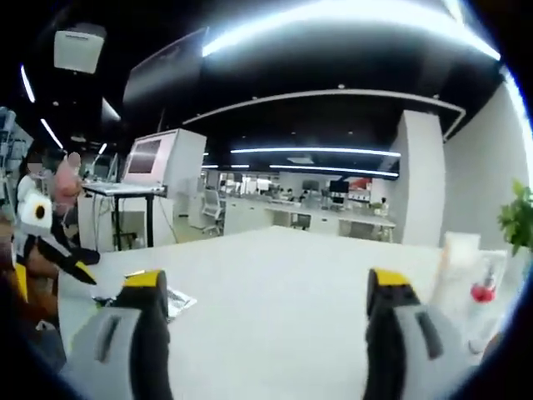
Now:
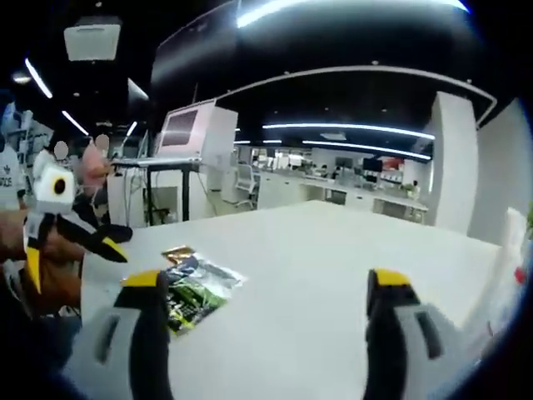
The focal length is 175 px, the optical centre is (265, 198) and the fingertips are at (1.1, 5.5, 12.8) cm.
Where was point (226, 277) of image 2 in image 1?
[176, 299]
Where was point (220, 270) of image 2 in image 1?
[172, 293]
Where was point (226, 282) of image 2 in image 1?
[176, 304]
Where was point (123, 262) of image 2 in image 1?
[92, 283]
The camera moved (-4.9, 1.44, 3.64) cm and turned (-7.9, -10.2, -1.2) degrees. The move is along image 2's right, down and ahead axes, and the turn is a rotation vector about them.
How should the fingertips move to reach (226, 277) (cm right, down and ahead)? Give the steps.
Match in image 1: (176, 299)
Lens distortion: too large to triangulate
Estimated depth ≈ 26.1 cm
Right of the camera ≈ -6.4 cm
Down from the camera ≈ 13.1 cm
Offset = (right, down, depth) − fingertips = (-6.4, 13.1, 26.1) − (1.1, 5.5, 12.8) = (-7.5, 7.6, 13.3) cm
Between the fingers? no
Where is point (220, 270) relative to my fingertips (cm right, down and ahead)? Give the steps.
Match in image 1: (172, 293)
Lens distortion: too large to triangulate
Estimated depth ≈ 28.0 cm
Right of the camera ≈ -7.9 cm
Down from the camera ≈ 12.6 cm
Offset = (right, down, depth) − fingertips = (-7.9, 12.6, 28.0) − (1.1, 5.5, 12.8) = (-9.0, 7.1, 15.2) cm
Between the fingers? no
